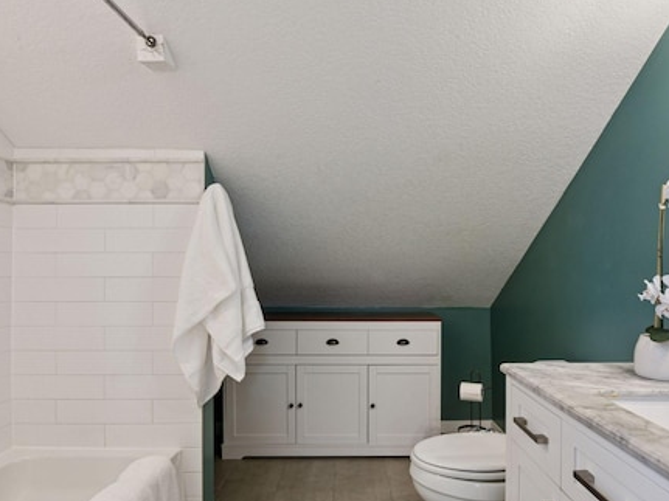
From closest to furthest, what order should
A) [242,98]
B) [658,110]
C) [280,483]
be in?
[658,110] → [242,98] → [280,483]

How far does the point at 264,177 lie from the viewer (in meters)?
2.35

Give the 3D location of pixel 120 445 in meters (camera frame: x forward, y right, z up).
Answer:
(2.19, -0.92, -0.85)

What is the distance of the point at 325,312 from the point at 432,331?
801mm

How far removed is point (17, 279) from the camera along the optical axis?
2247 mm

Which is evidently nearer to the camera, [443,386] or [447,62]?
[447,62]

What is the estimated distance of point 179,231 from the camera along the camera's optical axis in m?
2.20

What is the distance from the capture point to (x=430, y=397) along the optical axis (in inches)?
119

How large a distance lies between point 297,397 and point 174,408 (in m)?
1.03

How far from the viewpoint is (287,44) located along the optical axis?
5.75 feet

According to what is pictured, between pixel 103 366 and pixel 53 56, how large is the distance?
1243 millimetres

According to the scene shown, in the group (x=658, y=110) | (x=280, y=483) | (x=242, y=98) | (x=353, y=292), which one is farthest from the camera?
(x=353, y=292)

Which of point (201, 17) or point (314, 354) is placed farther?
point (314, 354)

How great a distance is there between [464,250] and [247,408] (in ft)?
5.42

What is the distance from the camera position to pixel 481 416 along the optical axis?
3.32m

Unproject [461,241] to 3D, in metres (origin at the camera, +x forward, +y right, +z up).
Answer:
(2.72, 0.72, 0.05)

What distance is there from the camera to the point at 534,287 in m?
2.61

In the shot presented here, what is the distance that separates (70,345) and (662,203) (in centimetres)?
233

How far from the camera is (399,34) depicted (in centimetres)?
169

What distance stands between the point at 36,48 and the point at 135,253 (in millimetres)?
824

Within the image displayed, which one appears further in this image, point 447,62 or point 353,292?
point 353,292

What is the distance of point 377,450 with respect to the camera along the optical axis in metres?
3.02

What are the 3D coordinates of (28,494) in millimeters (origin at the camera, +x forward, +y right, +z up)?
(2064, -1229, -990)
